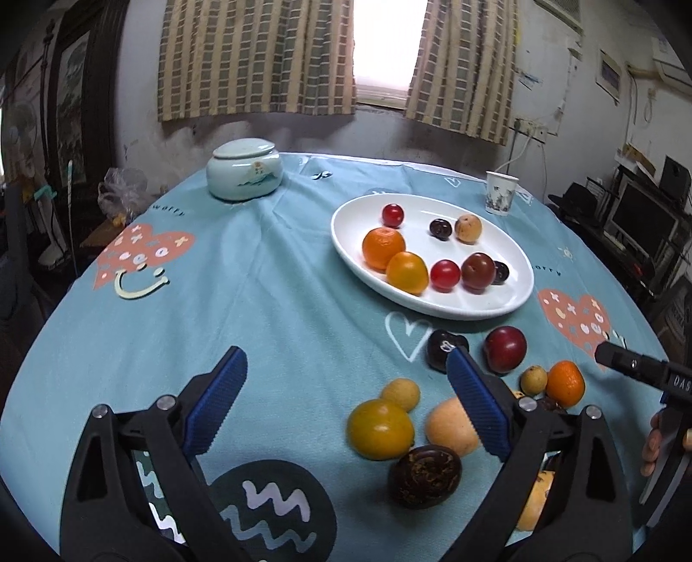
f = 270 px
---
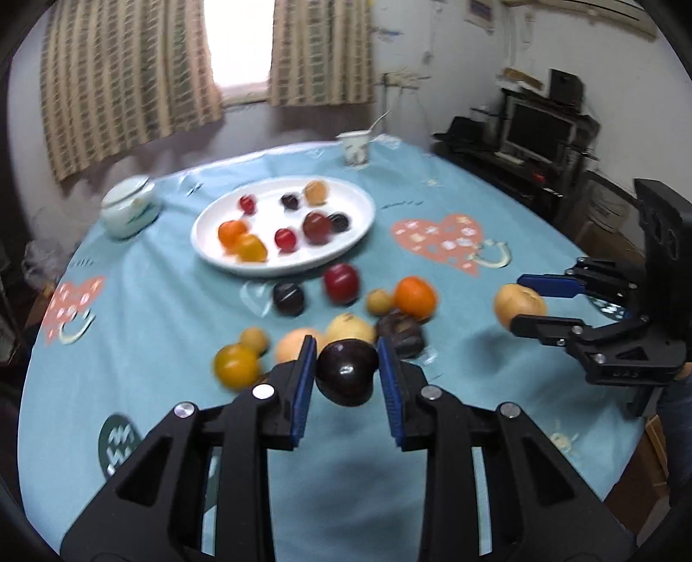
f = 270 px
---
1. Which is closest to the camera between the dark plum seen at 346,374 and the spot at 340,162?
The dark plum seen at 346,374
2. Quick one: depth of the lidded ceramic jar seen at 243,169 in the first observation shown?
36.5 cm
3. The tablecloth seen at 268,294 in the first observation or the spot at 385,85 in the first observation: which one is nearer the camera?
The tablecloth seen at 268,294 in the first observation
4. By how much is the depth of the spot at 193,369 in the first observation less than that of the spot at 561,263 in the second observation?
14.7 cm
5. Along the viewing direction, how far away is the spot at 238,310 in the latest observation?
25.8 cm
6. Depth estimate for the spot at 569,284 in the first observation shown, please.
30.1 cm
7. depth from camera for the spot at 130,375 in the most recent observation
18.3 cm
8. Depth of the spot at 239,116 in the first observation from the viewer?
93.5 cm
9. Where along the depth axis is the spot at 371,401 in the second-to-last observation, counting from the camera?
14.5 cm
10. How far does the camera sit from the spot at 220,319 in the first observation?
20.9 cm
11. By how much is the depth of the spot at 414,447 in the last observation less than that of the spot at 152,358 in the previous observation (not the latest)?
10.0 cm
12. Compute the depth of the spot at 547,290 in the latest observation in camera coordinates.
16.5 cm
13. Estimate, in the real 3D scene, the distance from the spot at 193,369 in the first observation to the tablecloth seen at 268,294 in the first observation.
10.0 cm
